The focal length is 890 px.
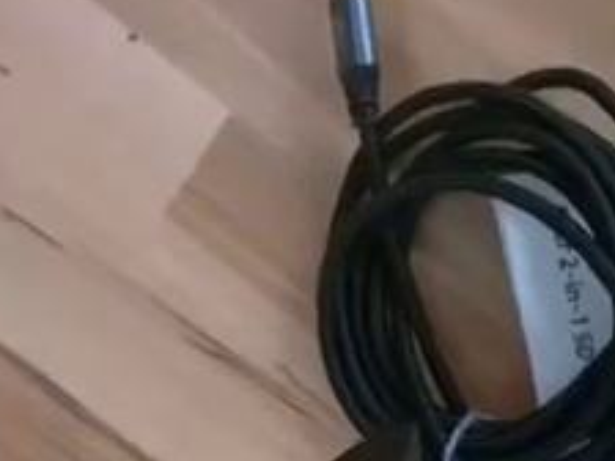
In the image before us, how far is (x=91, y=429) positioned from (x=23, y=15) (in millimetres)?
106

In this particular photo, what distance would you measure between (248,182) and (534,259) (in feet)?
0.25

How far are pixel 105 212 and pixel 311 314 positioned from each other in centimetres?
5.8

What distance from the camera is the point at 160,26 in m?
0.23

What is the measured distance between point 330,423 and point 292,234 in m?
0.05

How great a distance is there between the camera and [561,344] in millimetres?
193

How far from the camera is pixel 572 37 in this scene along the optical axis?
202mm

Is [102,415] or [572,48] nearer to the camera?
[572,48]

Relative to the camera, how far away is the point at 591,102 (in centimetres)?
20.1

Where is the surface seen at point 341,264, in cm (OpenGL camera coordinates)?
(0.9, -0.8, -21.0)

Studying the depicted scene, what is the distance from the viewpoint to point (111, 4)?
0.24 meters

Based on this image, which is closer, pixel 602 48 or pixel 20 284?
pixel 602 48

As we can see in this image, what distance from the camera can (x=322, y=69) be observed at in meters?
0.22

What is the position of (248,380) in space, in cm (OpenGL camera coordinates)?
(-1.4, -3.9, -23.7)

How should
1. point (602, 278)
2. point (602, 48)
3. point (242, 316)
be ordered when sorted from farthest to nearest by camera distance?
point (242, 316), point (602, 48), point (602, 278)

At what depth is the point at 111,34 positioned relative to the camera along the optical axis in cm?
23.7

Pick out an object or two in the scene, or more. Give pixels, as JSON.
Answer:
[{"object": "coiled black cable", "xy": [503, 275]}]

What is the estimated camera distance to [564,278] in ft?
0.63
